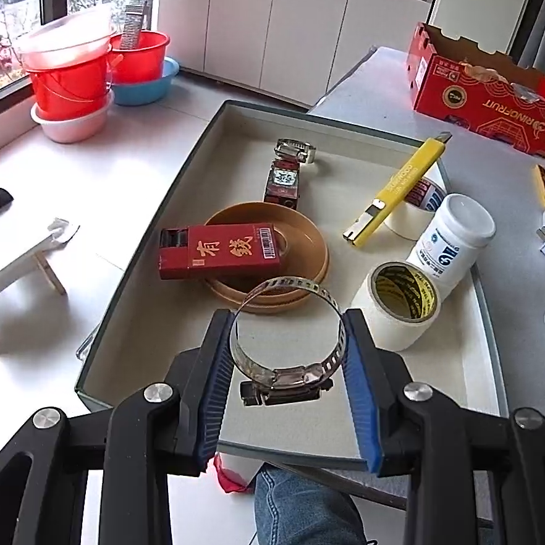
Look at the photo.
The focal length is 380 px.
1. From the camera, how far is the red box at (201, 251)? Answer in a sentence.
I'd estimate 20.8 cm.
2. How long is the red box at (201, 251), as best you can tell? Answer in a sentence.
I'd guess 6.8 cm.
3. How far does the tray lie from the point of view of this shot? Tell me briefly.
Close to 19.9 cm.
